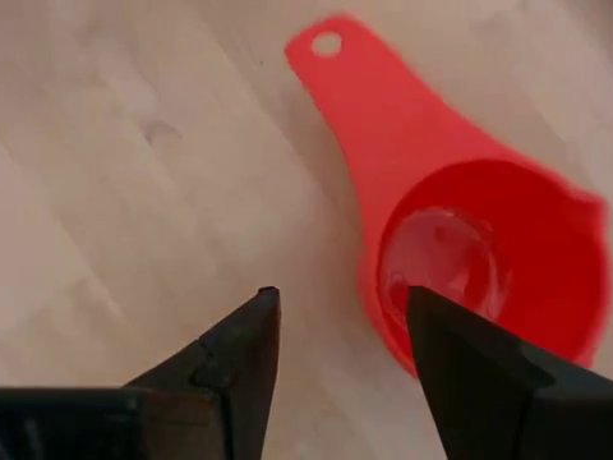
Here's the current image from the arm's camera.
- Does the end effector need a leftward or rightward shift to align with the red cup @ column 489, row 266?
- right
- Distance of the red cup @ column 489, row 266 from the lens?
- 15.3 cm
